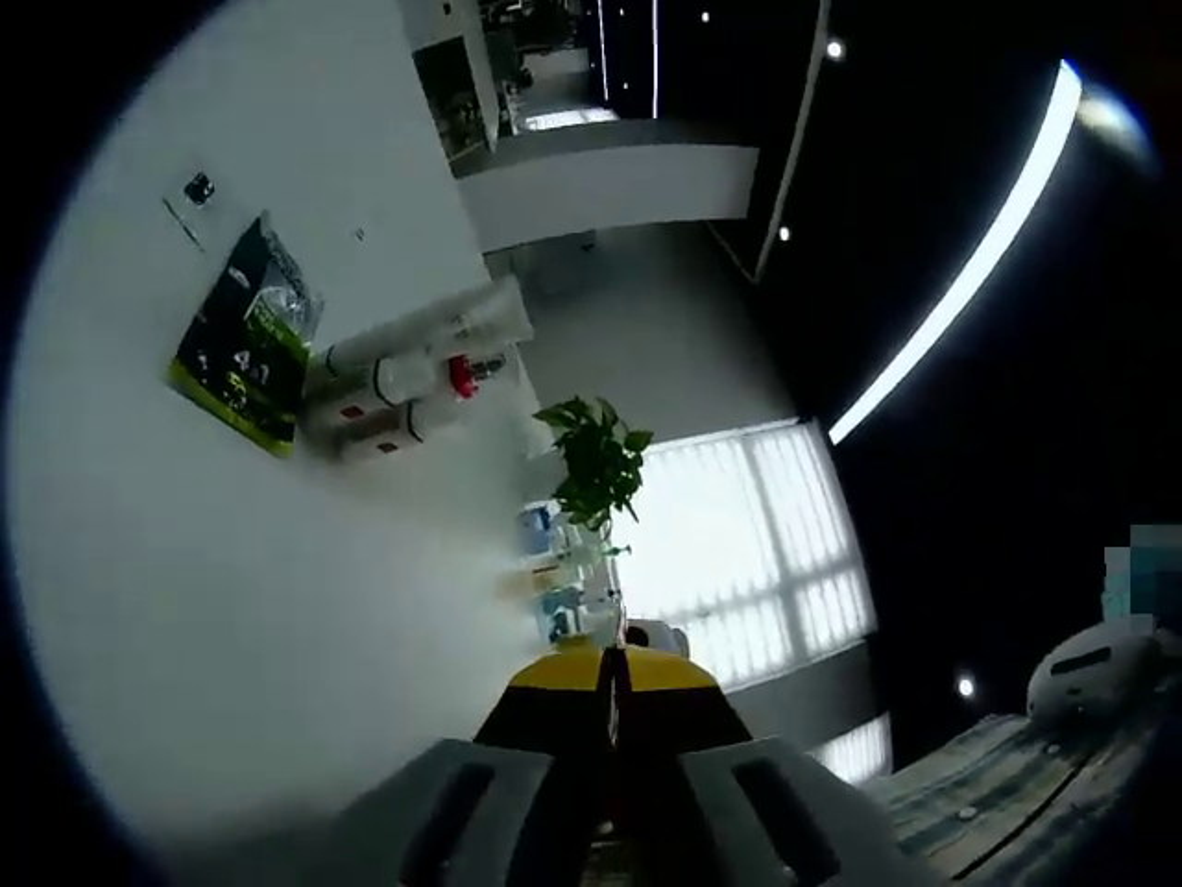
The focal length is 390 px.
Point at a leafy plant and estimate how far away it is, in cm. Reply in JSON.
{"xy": [601, 451], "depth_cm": 104.3}
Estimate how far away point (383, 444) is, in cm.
27.0
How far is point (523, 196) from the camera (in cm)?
208.6
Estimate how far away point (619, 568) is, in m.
2.381
